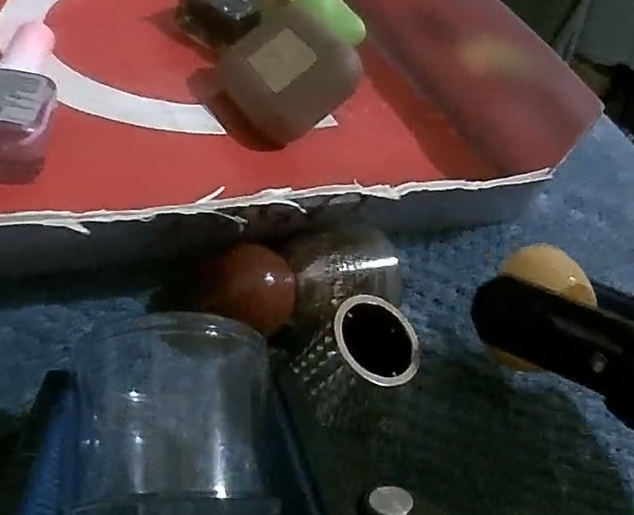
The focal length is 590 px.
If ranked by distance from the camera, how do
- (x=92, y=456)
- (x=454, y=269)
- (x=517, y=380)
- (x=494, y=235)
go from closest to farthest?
(x=92, y=456) < (x=517, y=380) < (x=454, y=269) < (x=494, y=235)

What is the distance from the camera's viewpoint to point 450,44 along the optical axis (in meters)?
0.284

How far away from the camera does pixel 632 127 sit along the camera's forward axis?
6.554 ft

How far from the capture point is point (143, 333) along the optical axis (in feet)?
0.321

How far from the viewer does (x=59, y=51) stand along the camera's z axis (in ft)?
0.691

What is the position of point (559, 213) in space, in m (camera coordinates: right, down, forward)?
(0.129, -0.022, 0.290)

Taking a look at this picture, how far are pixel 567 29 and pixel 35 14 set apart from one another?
3.873 ft

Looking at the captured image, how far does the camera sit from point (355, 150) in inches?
9.55

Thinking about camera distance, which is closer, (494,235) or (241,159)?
(241,159)

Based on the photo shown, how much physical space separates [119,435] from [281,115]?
0.496 ft

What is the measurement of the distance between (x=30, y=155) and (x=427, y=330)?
0.138 meters

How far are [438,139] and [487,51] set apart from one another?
0.050m

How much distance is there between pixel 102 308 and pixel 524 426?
0.143m

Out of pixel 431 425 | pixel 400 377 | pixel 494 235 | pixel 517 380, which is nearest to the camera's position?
pixel 400 377

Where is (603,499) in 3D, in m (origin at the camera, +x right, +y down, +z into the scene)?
(0.110, 0.086, 0.185)

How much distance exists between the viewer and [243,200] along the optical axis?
0.138 m

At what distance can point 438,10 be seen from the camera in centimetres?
28.6

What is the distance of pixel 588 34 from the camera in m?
1.142

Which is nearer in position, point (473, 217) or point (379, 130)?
point (473, 217)

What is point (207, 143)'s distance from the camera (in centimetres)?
20.9

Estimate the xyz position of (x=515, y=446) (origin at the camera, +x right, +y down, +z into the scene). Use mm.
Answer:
(69, 62, 182)

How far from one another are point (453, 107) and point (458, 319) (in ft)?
0.422

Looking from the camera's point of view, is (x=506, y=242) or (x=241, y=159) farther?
(x=506, y=242)
